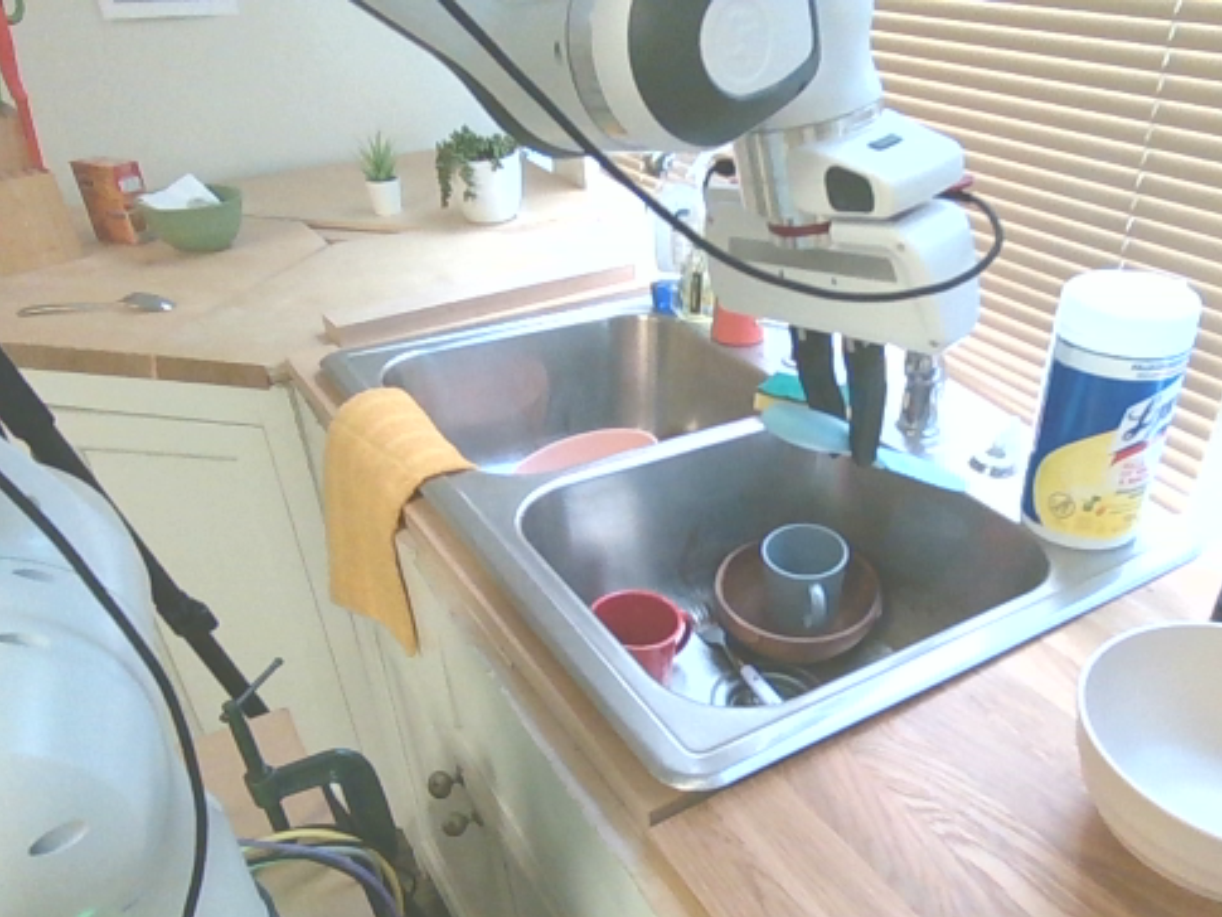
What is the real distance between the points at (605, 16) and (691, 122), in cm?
5.5
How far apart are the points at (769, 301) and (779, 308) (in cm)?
0.9
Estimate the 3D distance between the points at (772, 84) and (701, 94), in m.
0.037
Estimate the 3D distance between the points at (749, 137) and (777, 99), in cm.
6.4
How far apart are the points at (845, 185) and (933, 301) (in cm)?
7.5
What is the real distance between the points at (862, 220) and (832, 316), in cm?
7.5
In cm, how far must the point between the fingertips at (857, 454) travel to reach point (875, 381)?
6.3
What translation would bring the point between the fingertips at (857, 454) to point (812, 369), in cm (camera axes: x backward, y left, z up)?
2.9, 3.3, 5.1
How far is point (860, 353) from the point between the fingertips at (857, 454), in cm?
8.7
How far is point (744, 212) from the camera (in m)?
0.602
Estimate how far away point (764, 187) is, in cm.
54.1
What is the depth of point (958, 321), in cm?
53.3
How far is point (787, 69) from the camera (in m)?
0.458
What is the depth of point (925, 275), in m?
0.517
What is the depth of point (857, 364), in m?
0.607
